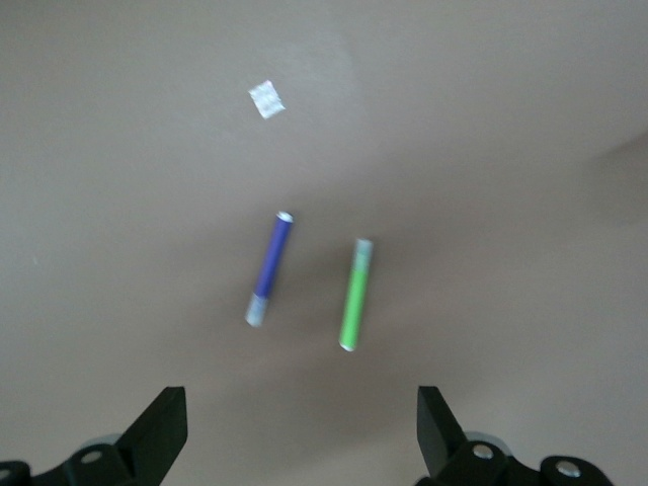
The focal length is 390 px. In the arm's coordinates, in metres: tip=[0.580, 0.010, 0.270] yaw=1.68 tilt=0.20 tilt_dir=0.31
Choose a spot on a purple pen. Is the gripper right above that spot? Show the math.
Purple pen: pixel (257, 306)
Spot straight below the gripper: (306, 234)
Error right in the image ~ -0.058 m
Error up in the image ~ -0.081 m
Image right, in the arm's axes = (cos(yaw), sin(yaw)) = (cos(1.68), sin(1.68)) = (-0.109, 0.994)
Image up, in the arm's axes = (-sin(yaw), cos(yaw)) = (-0.994, -0.109)
Move = error right * image right + error up * image up = -0.058 * (-0.109, 0.994) + (-0.081) * (-0.994, -0.109) = (0.087, -0.049) m
Target = tip + move = (0.580, 0.010) + (0.087, -0.049) = (0.667, -0.039) m
Distance to move = sqrt(0.087**2 + (-0.049)**2) = 0.100 m
Lined up (within 0.02 m)? 0.100 >= 0.02, so no
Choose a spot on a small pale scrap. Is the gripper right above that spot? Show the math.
Small pale scrap: pixel (264, 95)
Spot straight below the gripper: (306, 234)
Error right in the image ~ -0.037 m
Error up in the image ~ 0.142 m
Image right, in the arm's axes = (cos(yaw), sin(yaw)) = (cos(1.68), sin(1.68)) = (-0.109, 0.994)
Image up, in the arm's axes = (-sin(yaw), cos(yaw)) = (-0.994, -0.109)
Move = error right * image right + error up * image up = -0.037 * (-0.109, 0.994) + 0.142 * (-0.994, -0.109) = (-0.137, -0.052) m
Target = tip + move = (0.580, 0.010) + (-0.137, -0.052) = (0.443, -0.042) m
Distance to move = sqrt((-0.137)**2 + (-0.052)**2) = 0.147 m
Lined up (within 0.02 m)? 0.147 >= 0.02, so no
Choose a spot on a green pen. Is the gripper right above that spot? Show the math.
Green pen: pixel (349, 331)
Spot straight below the gripper: (306, 234)
Error right in the image ~ 0.046 m
Error up in the image ~ -0.114 m
Image right, in the arm's axes = (cos(yaw), sin(yaw)) = (cos(1.68), sin(1.68)) = (-0.109, 0.994)
Image up, in the arm's axes = (-sin(yaw), cos(yaw)) = (-0.994, -0.109)
Move = error right * image right + error up * image up = 0.046 * (-0.109, 0.994) + (-0.114) * (-0.994, -0.109) = (0.108, 0.058) m
Target = tip + move = (0.580, 0.010) + (0.108, 0.058) = (0.688, 0.068) m
Distance to move = sqrt(0.108**2 + 0.058**2) = 0.123 m
Lined up (within 0.02 m)? 0.123 >= 0.02, so no
